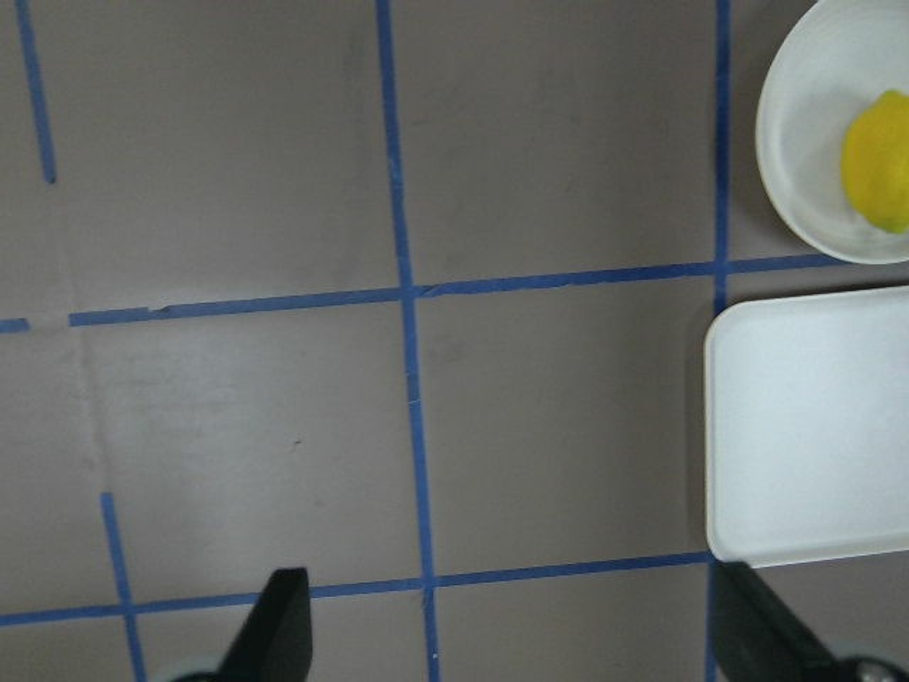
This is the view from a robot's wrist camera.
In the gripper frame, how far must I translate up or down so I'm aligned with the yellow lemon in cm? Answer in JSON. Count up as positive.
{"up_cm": 15.6}
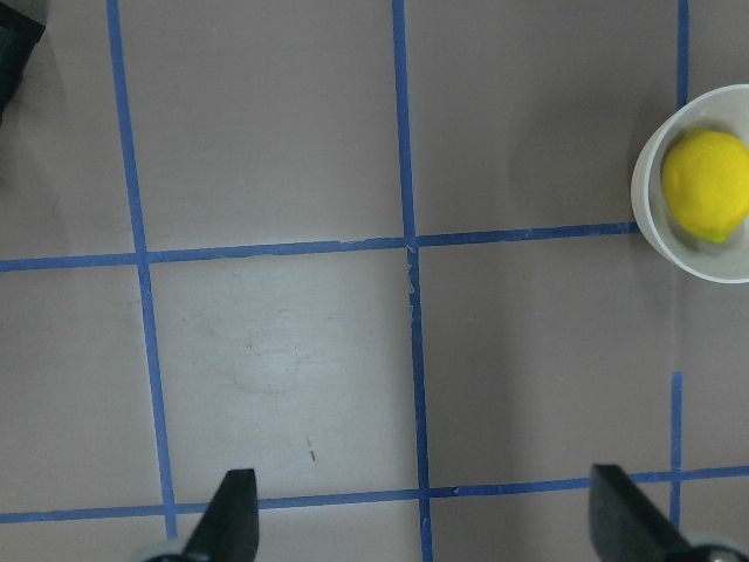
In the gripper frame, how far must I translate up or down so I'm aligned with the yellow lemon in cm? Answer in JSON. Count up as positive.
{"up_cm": 11.6}
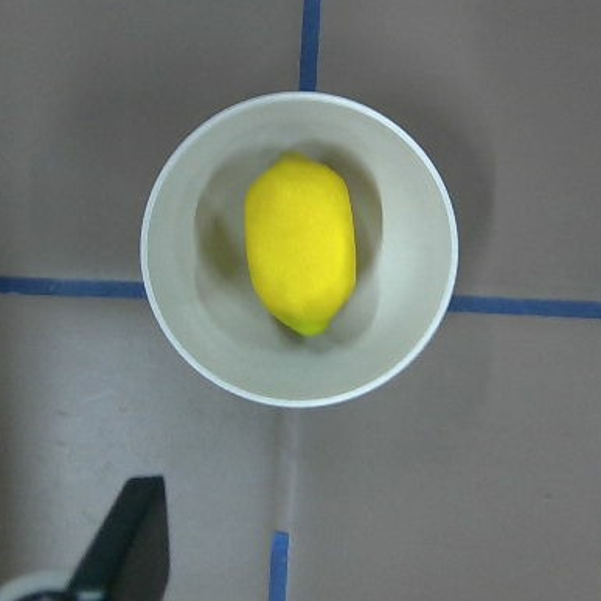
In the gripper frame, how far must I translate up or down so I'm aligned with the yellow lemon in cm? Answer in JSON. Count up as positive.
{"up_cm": 4.5}
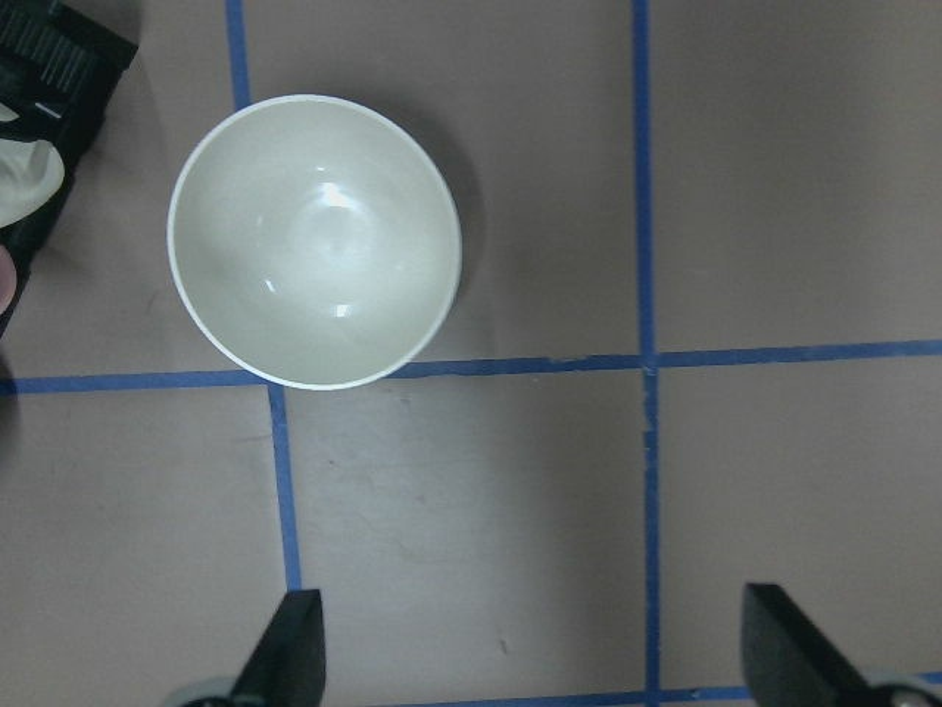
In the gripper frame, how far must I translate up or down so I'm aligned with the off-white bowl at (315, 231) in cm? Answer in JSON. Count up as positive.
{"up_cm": 10.4}
